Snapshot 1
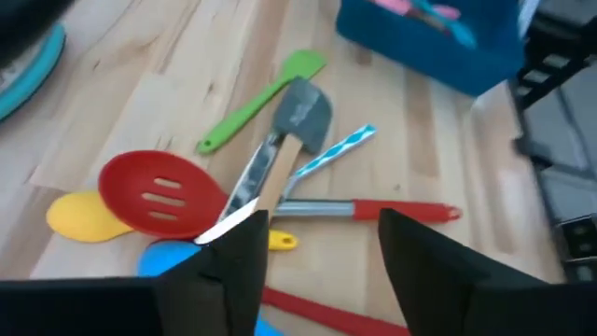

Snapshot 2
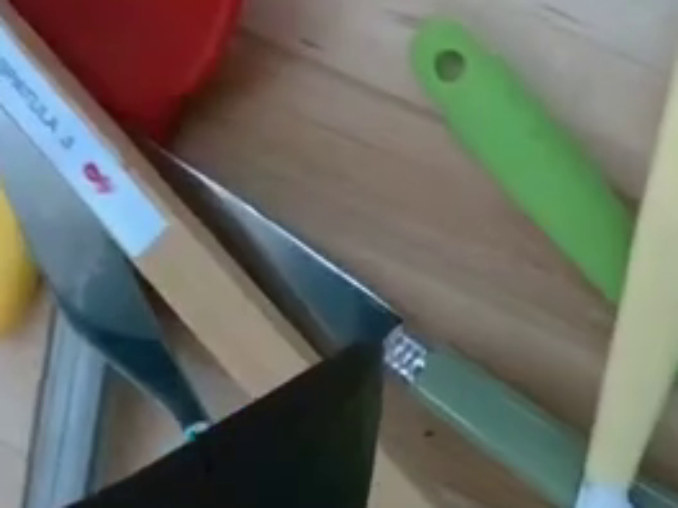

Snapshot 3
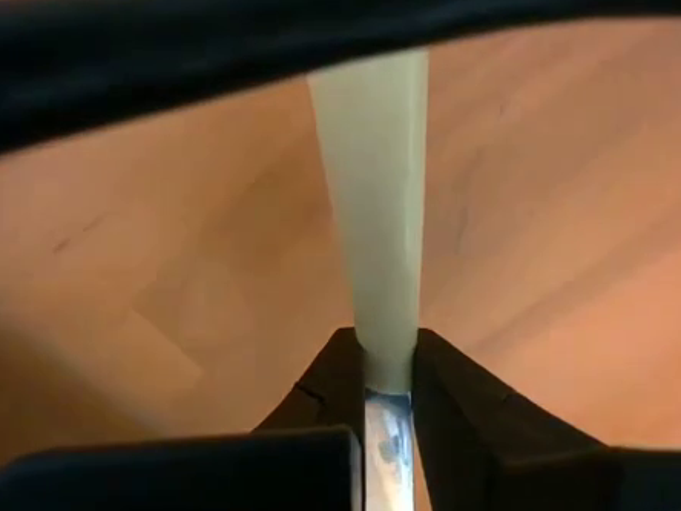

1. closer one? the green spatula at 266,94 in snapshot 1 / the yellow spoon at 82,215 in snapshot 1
The yellow spoon.
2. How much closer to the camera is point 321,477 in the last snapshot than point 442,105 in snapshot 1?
38.1 cm.
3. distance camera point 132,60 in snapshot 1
32.7 cm.
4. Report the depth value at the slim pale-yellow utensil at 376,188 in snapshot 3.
9.5 cm.
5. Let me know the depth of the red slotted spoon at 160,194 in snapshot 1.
24.3 cm.
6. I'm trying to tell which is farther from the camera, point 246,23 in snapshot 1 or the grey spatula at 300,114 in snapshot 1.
Point 246,23 in snapshot 1.
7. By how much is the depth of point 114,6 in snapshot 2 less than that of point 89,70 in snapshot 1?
12.0 cm.
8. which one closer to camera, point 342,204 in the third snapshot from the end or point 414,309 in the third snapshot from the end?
Point 414,309 in the third snapshot from the end.
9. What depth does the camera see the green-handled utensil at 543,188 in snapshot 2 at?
16.9 cm.
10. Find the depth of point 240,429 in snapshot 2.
7.9 cm.
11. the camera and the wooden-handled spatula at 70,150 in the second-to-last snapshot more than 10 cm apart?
Yes.
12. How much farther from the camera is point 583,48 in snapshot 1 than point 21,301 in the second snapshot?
36.0 cm.
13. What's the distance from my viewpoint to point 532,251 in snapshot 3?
13.2 cm.
